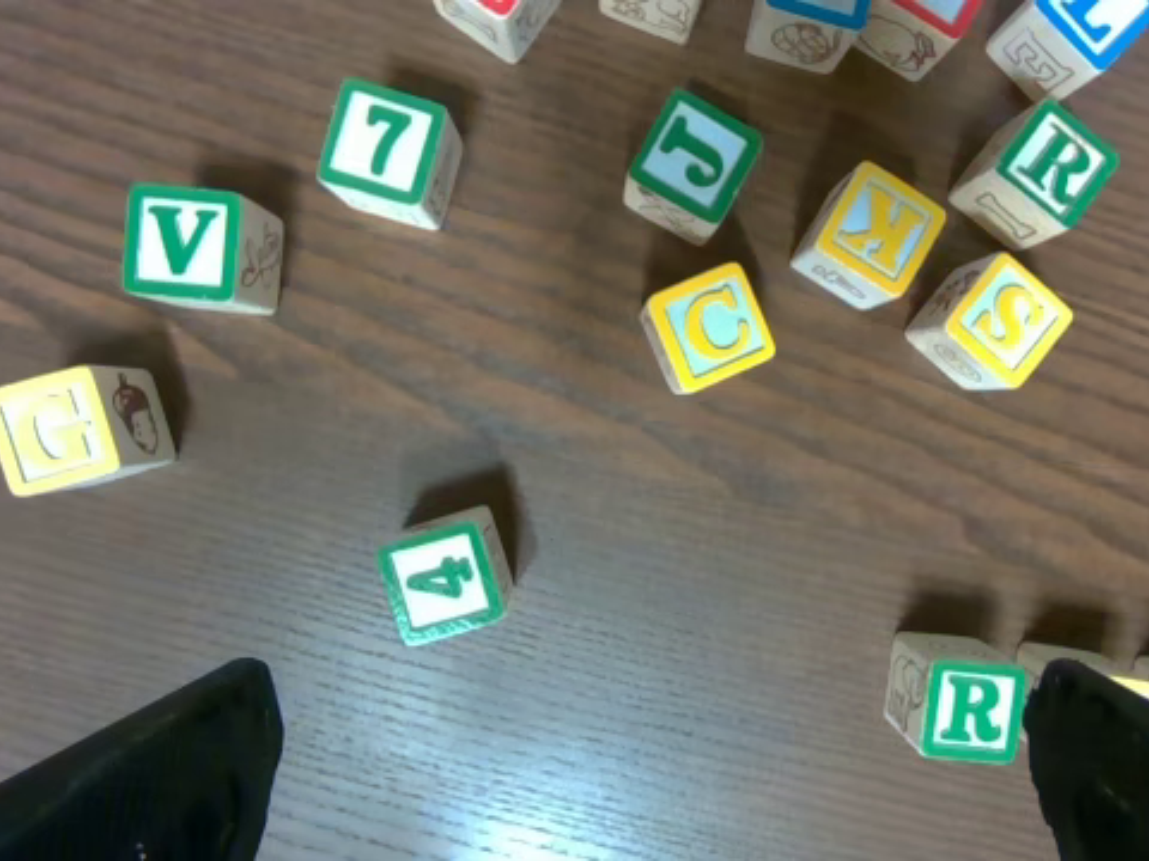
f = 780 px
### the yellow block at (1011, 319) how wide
~3 cm

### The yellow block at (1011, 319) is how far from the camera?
~23 cm

